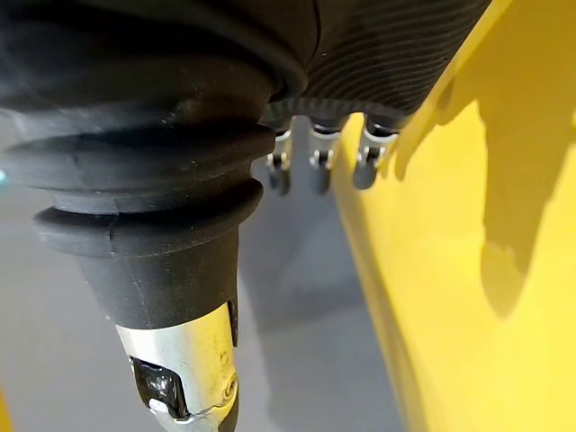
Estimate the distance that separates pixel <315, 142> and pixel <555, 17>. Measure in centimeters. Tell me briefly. Taking depth into account, pixel <315, 142> and pixel <555, 17> are 11.3 cm apart.
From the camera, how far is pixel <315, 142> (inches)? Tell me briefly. From the viewpoint of this photo, pixel <315, 142> is 6.7 in away.
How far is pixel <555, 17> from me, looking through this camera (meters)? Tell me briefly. Pixel <555, 17> appears at a camera distance of 0.101 m.
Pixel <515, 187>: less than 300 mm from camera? Yes.
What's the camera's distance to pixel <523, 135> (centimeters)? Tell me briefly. Pixel <523, 135> sits 12.6 cm from the camera.
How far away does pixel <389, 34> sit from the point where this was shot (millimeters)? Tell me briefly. Measured from the camera, pixel <389, 34> is 67 mm away.
